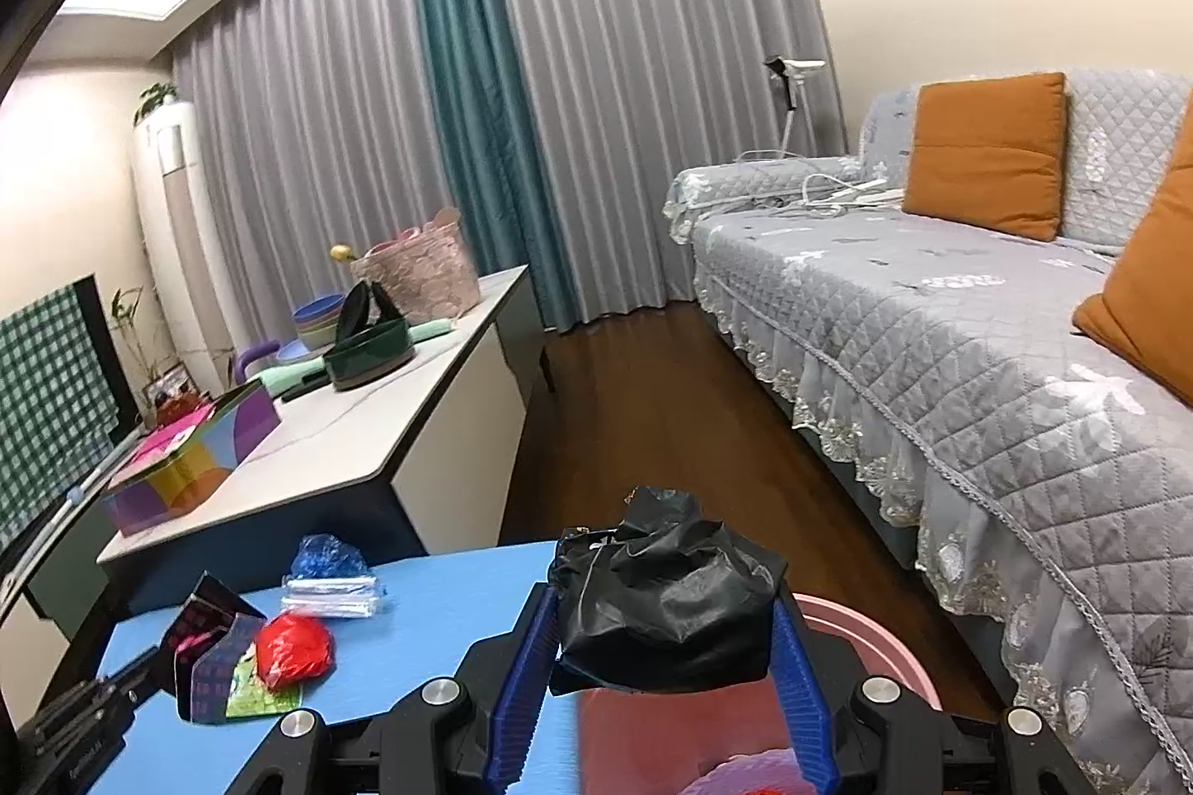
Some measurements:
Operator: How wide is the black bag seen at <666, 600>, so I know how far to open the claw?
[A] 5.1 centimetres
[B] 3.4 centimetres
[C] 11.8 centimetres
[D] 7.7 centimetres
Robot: A
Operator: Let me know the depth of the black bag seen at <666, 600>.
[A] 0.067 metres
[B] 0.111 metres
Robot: B
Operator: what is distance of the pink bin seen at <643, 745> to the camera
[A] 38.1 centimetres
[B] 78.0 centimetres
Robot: A
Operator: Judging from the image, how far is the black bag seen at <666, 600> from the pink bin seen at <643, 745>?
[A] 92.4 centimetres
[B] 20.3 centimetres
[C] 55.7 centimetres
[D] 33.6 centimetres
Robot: D
